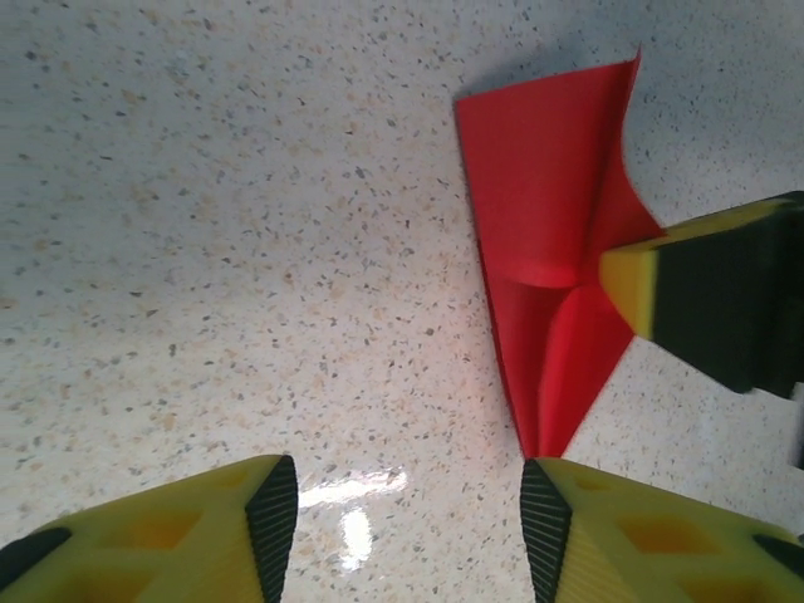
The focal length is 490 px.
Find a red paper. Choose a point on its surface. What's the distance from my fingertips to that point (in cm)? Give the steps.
Where the fingertips would meet: at (408, 480), depth: about 9.3 cm
Red paper: at (557, 201), depth: about 22.5 cm
Forward = object depth - fingertip depth = 22.5 - 9.3 = 13.2 cm
Right of the fingertips: about 7.0 cm
Down from the fingertips: about -8.0 cm
Total distance = sqrt(forward^2 + right^2 + down^2) = sqrt(13.2^2 + 7.0^2 + (-8.0)^2) = 16.9 cm
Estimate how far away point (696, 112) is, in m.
0.313
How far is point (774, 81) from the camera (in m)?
0.360
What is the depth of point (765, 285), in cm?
14.6
